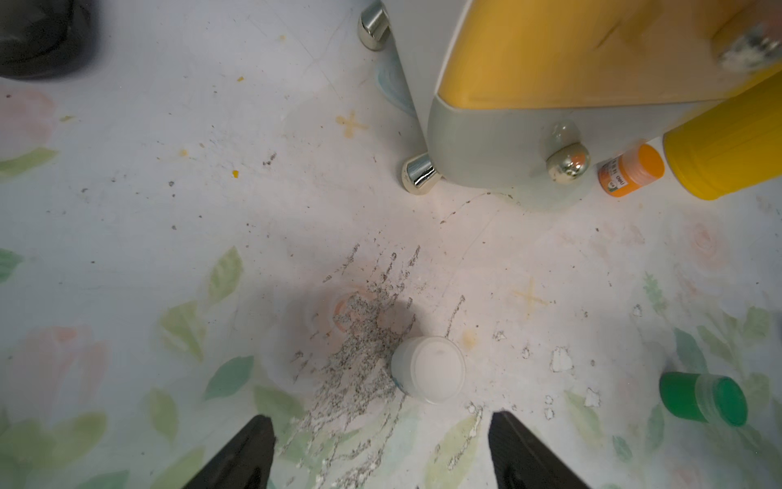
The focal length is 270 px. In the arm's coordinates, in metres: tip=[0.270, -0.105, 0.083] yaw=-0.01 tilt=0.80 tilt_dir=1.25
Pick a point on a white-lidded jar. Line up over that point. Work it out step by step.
White-lidded jar: at (427, 360)
Where the gripper would land: (345, 388)
Error right in the picture: about 0.037 m
Error up in the picture: about 0.015 m
Picture right, in the arm's axes = (cos(yaw), sin(yaw)) = (cos(-0.01), sin(-0.01)) = (1.000, -0.010)
Picture up, in the arm's axes = (-sin(yaw), cos(yaw)) = (0.010, 1.000)
Move = error right * picture right + error up * picture up = 0.037 * (1.000, -0.010) + 0.015 * (0.010, 1.000) = (0.037, 0.015) m
New position = tip + move = (0.270, -0.105) + (0.037, 0.015) = (0.307, -0.090) m
Distance to move = sqrt(0.037^2 + 0.015^2) = 0.040 m
Already lined up (within 0.02 m)? 0.040 >= 0.02, so no
